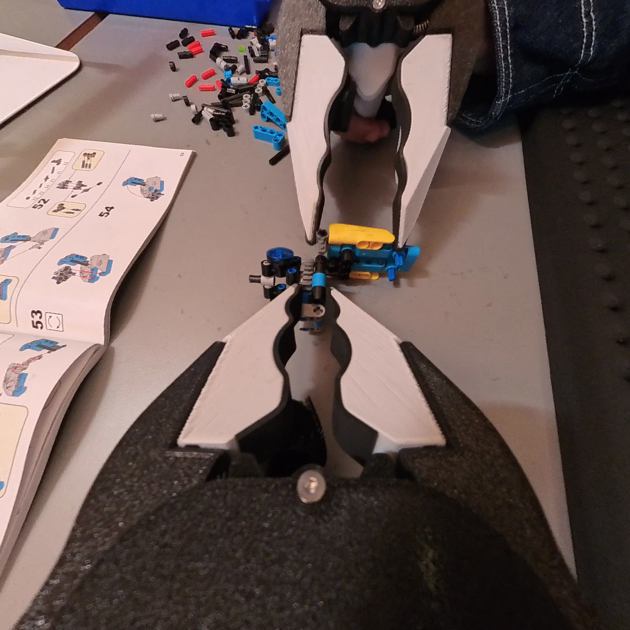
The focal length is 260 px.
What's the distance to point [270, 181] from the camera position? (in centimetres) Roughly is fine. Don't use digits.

Twenty-three centimetres.

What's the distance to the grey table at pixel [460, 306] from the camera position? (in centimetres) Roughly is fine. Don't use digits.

Eighteen centimetres.

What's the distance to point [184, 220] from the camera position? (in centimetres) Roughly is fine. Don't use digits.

Twenty-one centimetres.

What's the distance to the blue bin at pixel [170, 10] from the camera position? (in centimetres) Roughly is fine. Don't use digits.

Thirty-two centimetres.

